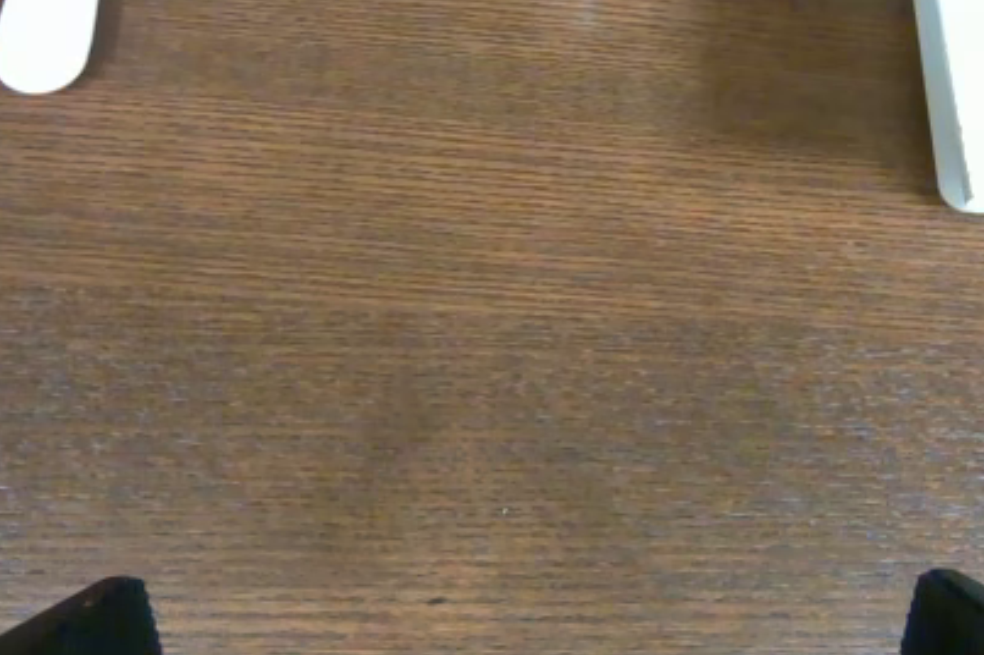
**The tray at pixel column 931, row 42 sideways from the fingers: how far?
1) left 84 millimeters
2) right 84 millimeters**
2

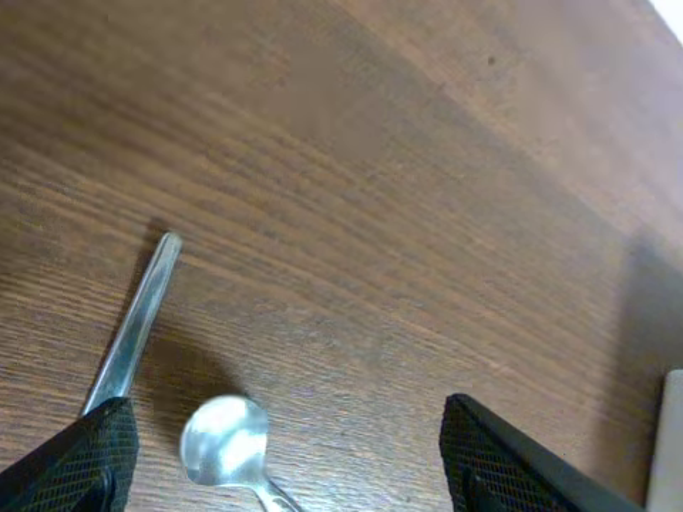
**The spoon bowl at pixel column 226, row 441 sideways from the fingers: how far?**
left 18 millimeters

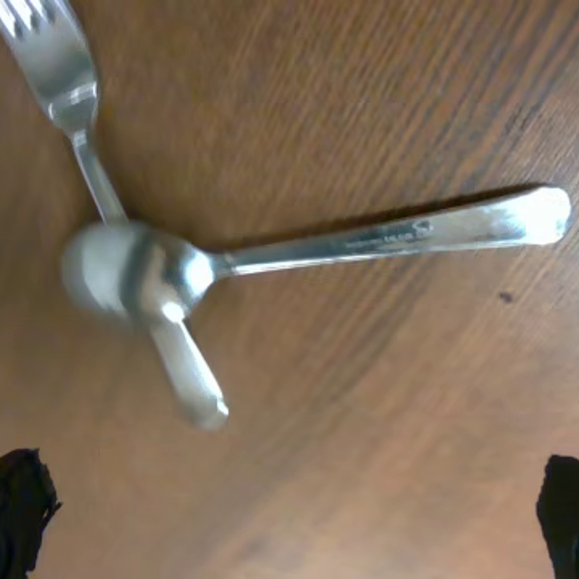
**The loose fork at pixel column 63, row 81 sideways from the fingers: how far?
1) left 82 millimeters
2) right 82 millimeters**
1

